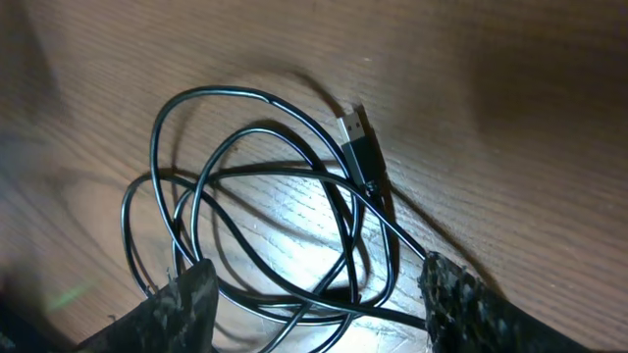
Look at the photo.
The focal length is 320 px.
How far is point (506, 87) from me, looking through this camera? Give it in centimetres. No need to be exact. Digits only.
13
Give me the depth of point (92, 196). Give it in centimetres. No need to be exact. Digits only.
24
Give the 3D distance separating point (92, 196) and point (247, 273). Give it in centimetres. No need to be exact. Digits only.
14
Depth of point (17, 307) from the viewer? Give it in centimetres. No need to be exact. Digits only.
32
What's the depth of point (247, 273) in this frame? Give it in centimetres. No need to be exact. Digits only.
20
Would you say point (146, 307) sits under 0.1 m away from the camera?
yep
